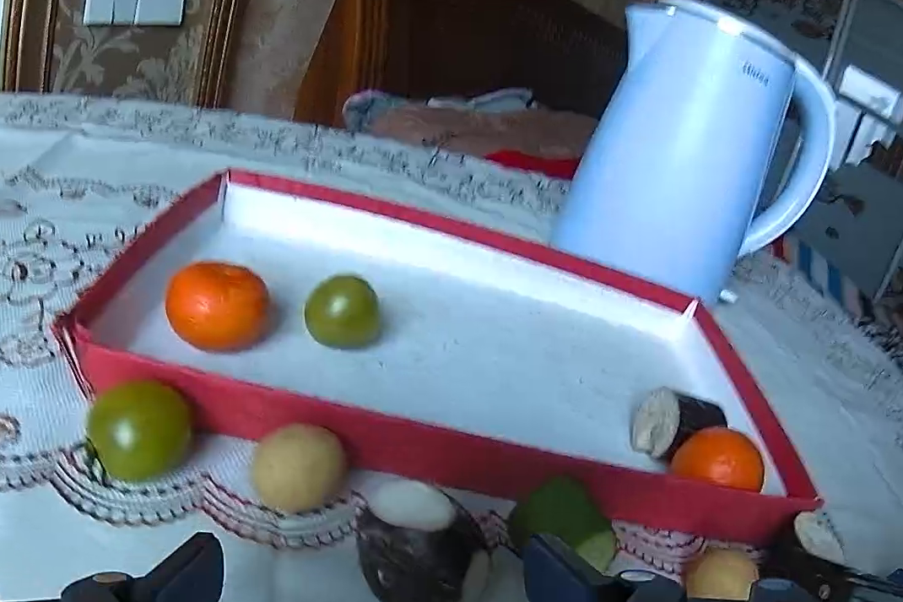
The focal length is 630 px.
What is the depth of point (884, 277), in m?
2.505
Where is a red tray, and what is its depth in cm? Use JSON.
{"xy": [466, 455], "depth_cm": 21.5}
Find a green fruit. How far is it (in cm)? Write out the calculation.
Location: (342, 311)
Opposite edges: (304, 311), (380, 311)
Size in the image = 380 - 304 = 76 px
Real size ≈ 3.3 cm
Distance = focal length · real size / size in the image = 630 · 3.3 / 76 = 27.4 cm
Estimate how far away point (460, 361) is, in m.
0.301
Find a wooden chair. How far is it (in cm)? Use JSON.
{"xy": [450, 25], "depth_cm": 125.2}
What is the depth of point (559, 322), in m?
0.357
